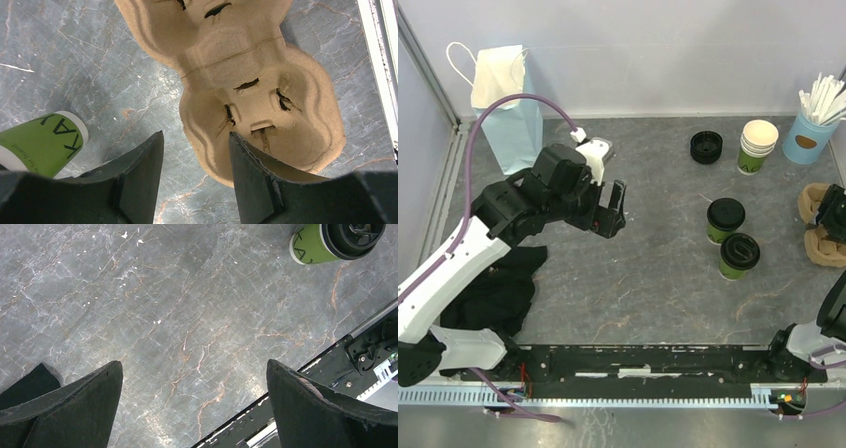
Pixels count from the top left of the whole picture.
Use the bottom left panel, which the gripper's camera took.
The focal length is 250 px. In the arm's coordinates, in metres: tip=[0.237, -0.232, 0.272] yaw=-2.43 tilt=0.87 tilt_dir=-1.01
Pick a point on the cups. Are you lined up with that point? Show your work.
Cups: at (315, 243)
Spot straight below the gripper: (166, 341)
Error right in the image ≈ 0.213 m
Error up in the image ≈ 0.146 m
Image right, in the arm's axes = (cos(yaw), sin(yaw)) = (cos(-2.43), sin(-2.43)) = (-0.757, -0.653)
Image up, in the arm's axes = (-sin(yaw), cos(yaw)) = (0.653, -0.757)
Move = error right × image right + error up × image up = 0.213 × (-0.757, -0.653) + 0.146 × (0.653, -0.757) = (-0.066, -0.250) m
New position = tip + move = (0.237, -0.232) + (-0.066, -0.250) = (0.171, -0.482) m
Distance to move = √((-0.066)² + (-0.250)²) = 0.259 m
Lined up (within 0.02 m)? 0.259 ≥ 0.02, so no
